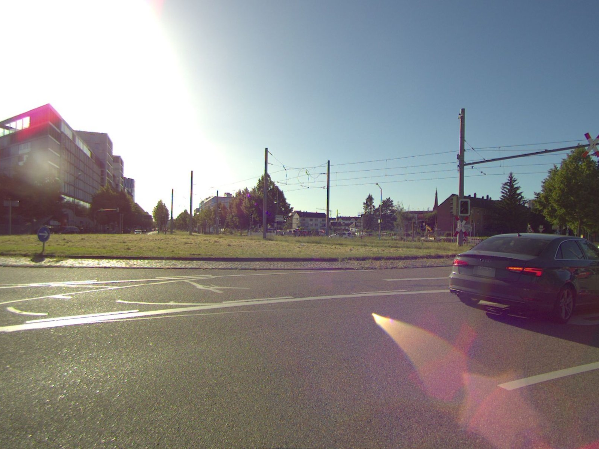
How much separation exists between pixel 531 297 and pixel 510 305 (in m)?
0.34

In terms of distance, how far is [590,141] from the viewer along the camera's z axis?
20.1m

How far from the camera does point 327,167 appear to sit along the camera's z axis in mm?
41395

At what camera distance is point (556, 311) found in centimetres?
681

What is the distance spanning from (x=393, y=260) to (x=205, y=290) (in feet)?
28.8

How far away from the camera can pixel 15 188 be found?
175 feet

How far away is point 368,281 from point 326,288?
5.79ft

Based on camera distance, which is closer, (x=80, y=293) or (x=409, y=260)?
(x=80, y=293)

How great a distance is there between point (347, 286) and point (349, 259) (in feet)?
18.6

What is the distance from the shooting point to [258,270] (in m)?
10.8

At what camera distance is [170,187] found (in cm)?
6733

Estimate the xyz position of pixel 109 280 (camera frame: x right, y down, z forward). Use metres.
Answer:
(-4.45, 1.26, 8.46)

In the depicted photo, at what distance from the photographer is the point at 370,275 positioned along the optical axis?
34.8ft

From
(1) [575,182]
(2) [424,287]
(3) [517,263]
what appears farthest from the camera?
(1) [575,182]

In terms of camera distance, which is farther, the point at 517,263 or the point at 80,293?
the point at 80,293

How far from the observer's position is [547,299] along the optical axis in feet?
19.3

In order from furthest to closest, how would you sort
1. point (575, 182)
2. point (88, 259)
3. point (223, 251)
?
point (575, 182), point (223, 251), point (88, 259)

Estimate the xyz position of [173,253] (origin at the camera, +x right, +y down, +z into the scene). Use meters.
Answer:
(-4.56, 1.02, 13.15)

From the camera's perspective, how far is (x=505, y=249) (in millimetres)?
5912

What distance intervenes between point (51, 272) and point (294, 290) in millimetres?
6389

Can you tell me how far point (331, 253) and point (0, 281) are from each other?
1056 centimetres

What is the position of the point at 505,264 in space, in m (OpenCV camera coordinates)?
(3.11, 0.58, 5.70)

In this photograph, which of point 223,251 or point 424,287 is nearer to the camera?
point 424,287
